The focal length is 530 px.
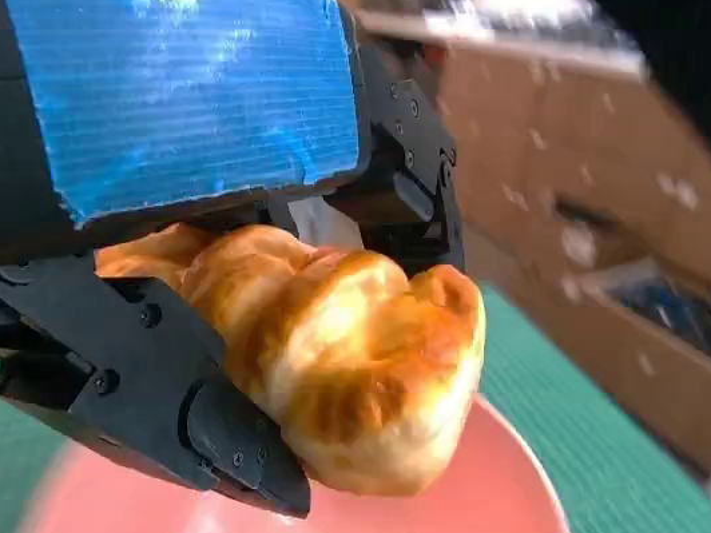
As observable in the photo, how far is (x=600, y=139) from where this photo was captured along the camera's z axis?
184.5 centimetres

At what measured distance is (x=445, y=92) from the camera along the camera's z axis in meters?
2.544

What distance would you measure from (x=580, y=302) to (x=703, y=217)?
1.502 feet

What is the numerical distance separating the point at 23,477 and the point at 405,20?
2898 millimetres

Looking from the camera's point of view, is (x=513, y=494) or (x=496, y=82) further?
(x=496, y=82)

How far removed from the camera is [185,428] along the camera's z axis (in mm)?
82

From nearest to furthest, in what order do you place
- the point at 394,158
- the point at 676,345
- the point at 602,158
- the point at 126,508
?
the point at 394,158 < the point at 126,508 < the point at 676,345 < the point at 602,158

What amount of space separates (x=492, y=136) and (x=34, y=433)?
2.230 m

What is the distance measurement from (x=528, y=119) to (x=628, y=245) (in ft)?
2.238

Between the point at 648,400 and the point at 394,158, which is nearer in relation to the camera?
the point at 394,158

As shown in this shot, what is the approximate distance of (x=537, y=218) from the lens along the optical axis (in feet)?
6.428

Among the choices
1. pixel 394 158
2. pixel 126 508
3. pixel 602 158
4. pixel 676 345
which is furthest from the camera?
pixel 602 158

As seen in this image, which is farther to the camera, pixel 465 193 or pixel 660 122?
pixel 465 193

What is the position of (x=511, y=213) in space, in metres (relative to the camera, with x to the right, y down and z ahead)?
(0.668, -0.229, 2.241)

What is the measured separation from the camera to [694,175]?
5.193 feet

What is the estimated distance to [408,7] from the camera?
283.8 centimetres

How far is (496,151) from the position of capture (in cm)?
229.1

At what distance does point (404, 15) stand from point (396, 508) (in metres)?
3.002

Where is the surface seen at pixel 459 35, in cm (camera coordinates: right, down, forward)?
(48.7, -108.6, 244.9)

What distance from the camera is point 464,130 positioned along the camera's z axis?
2.453m

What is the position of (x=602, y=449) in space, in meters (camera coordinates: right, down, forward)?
(0.177, 0.131, 0.371)

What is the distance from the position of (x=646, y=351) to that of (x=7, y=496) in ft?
4.787

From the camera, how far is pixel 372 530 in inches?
10.61
